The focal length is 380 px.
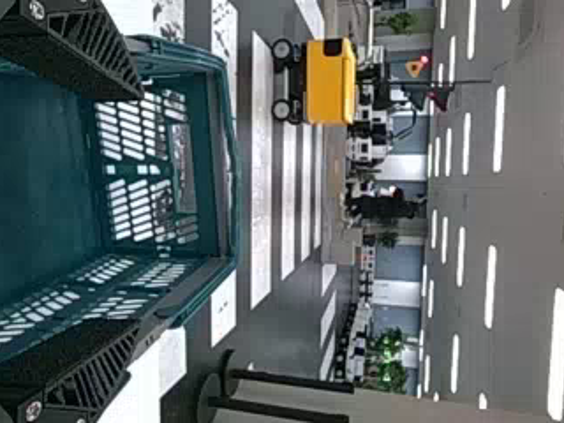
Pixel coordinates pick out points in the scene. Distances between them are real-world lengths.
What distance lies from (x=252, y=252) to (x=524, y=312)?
3418mm

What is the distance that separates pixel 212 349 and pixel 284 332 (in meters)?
1.94

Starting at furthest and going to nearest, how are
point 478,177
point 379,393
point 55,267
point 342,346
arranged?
point 342,346 > point 478,177 > point 379,393 > point 55,267

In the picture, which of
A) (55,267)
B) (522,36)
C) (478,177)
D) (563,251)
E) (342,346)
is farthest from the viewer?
(342,346)

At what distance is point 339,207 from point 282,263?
12.219ft

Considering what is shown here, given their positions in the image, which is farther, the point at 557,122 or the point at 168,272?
the point at 557,122

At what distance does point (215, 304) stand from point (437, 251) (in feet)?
32.30

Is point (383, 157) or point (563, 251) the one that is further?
point (383, 157)

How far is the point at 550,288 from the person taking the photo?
12.302 feet

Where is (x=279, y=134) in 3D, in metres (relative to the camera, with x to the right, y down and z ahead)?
(-0.024, -0.759, 3.781)

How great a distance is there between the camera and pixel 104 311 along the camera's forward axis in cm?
29.8

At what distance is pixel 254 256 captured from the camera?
318.4 cm

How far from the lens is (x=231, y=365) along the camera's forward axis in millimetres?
2743

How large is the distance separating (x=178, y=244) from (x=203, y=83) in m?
0.16

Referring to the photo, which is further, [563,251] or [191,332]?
[563,251]

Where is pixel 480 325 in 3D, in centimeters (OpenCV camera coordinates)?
(329.3, 189.1, 628.2)

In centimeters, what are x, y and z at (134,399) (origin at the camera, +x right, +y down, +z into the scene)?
(-18.5, 23.6, 48.0)

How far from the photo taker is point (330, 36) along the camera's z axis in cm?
615.1

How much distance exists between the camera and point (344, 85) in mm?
3402

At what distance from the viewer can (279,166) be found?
382.0cm

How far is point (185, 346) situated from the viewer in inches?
84.17

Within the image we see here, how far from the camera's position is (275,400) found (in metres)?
2.75

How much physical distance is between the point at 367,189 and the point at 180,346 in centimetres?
769.8
